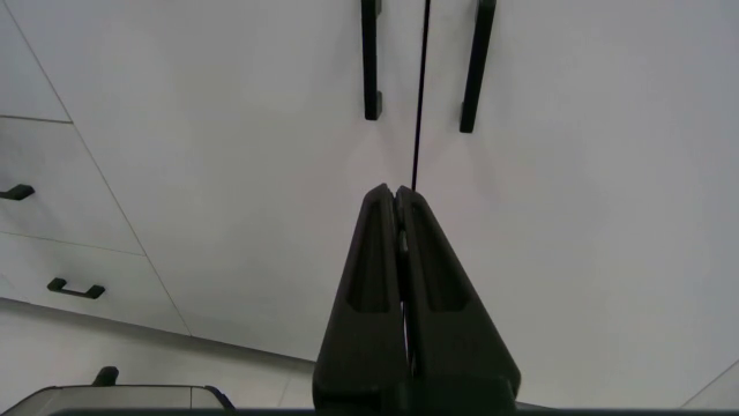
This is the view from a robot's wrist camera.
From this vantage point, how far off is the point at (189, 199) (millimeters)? 446 mm
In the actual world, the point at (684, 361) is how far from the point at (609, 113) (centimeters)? 35.1 cm
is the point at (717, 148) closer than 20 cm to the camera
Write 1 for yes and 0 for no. 0
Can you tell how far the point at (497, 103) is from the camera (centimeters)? 29.1 cm
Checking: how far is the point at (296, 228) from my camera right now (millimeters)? 436 mm
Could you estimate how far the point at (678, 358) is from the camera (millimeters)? 437 mm
